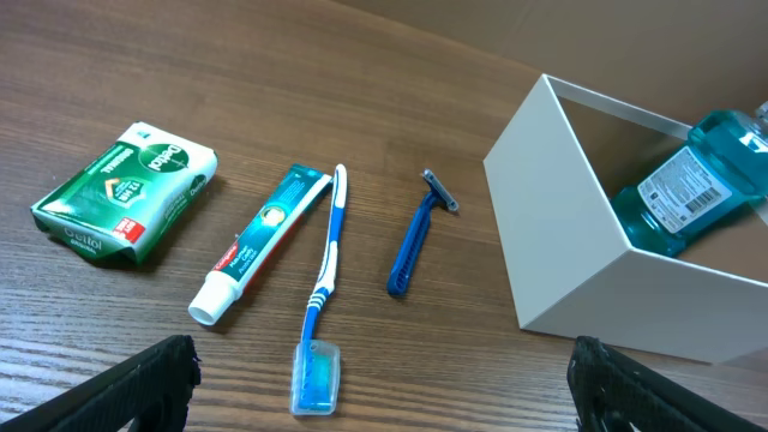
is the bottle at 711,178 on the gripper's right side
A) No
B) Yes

B)

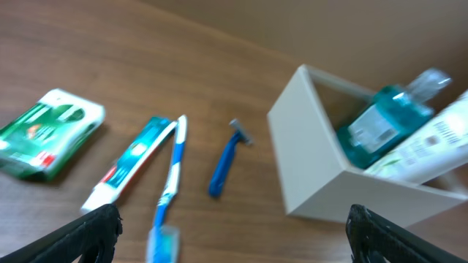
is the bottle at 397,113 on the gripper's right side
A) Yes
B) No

A)

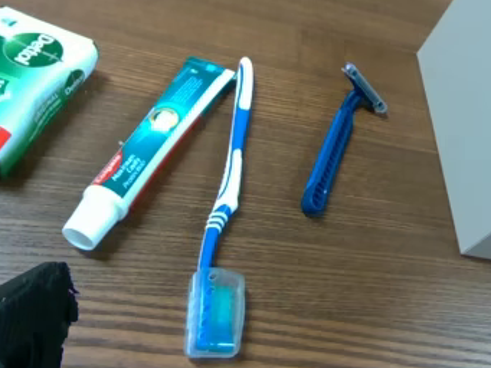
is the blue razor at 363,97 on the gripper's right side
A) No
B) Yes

B)

